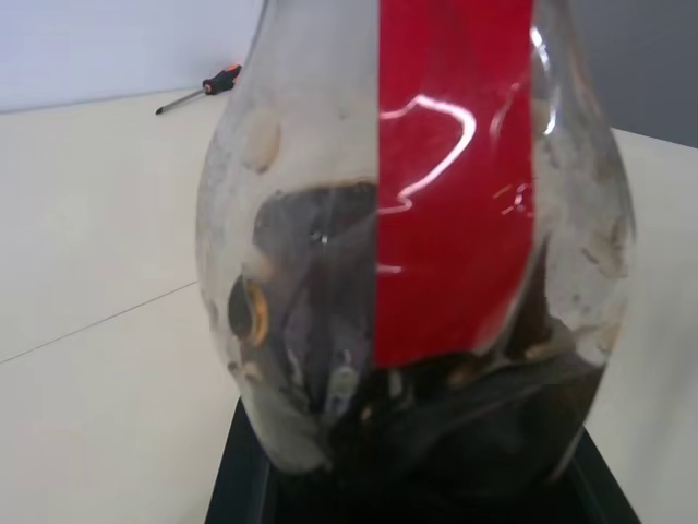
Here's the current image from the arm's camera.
Which is nearer to us in this shot, the surface at (x=503, y=424) or the surface at (x=661, y=496)?
The surface at (x=503, y=424).
camera-to-surface at (x=323, y=164) minus camera-to-surface at (x=522, y=399) (cm)? No need to be exact.
About 14 centimetres.
Between the surface at (x=661, y=496) and the surface at (x=503, y=424), what's the distance (cm)? No need to be exact.
About 15 centimetres.
i need the depth for the surface at (x=682, y=433)
Report lengths in cm. No need to be exact.
About 18 centimetres.
how far away is the surface at (x=29, y=374) from the camera in this shot
Report lengths in cm. No need to be exact.
About 19 centimetres.
I'd like the distance from the camera to the surface at (x=288, y=310). Report lengths in cm. No need to be exact.
About 15 centimetres.
I need the actual distance from the surface at (x=522, y=399) to the surface at (x=323, y=164), not the on-screen one. Report lengths in cm. No need to be exact.
About 16 centimetres.
